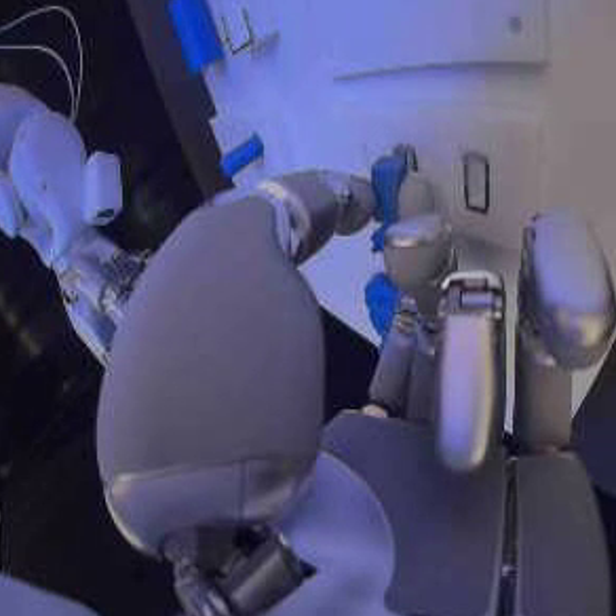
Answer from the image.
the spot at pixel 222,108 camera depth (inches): 10.5
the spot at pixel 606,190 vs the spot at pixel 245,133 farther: spot at pixel 245,133
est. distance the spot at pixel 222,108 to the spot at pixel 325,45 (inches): 7.4
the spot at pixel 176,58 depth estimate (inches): 12.2
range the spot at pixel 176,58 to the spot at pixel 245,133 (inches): 7.7
